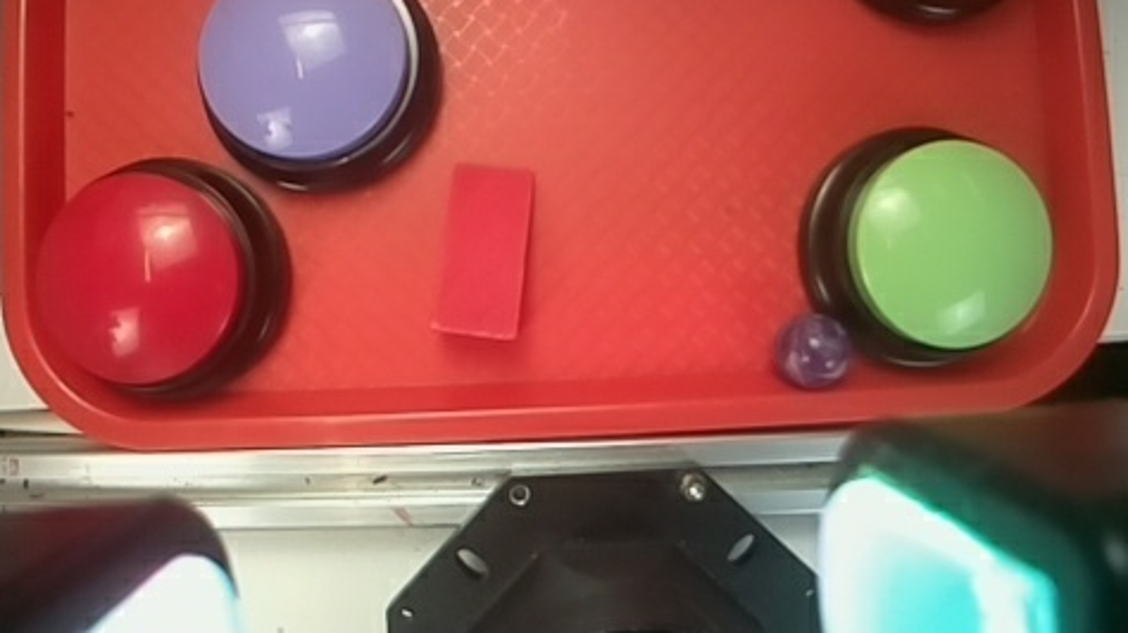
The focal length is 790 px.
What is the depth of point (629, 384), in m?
0.285
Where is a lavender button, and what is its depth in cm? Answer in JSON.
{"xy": [308, 58], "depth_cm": 25.3}
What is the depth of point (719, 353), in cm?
28.8
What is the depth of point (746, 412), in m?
0.275
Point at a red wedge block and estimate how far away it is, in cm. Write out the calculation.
Position in the image: (484, 248)
Opposite edges: (444, 247), (527, 257)
Size in the image = √((527 - 444)² + (257 - 247)²) = 84 px
Real size ≈ 2.9 cm
Distance from the camera = focal length × real size / size in the image = 790 × 2.9 / 84 = 27.3 cm
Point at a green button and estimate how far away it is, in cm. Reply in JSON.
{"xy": [953, 243], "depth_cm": 25.7}
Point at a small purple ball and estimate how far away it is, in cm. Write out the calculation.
Position in the image: (817, 351)
Opposite edges: (782, 368), (846, 336)
Size in the image = √((846 - 782)² + (368 - 336)²) = 72 px
Real size ≈ 2.5 cm
Distance from the camera = focal length × real size / size in the image = 790 × 2.5 / 72 = 27.4 cm
